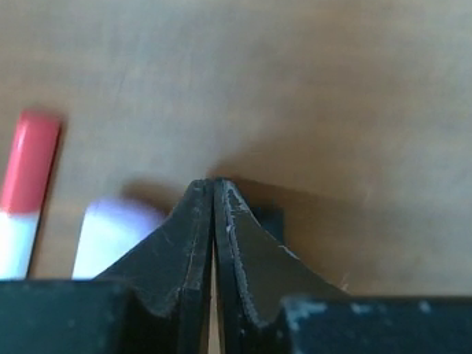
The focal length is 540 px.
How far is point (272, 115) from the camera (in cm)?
14.6
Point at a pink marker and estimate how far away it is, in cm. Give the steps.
Pixel: (30, 161)
Endpoints: (2, 192), (43, 202)
Apparent size = sqrt((43 - 2)**2 + (202 - 192)**2) = 42 px
Physical size ~ 1.2 cm
Distance = focal length * physical size / apparent size = 540 * 1.2 / 42 = 15.4 cm
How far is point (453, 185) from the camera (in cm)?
13.8
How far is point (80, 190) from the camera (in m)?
0.16
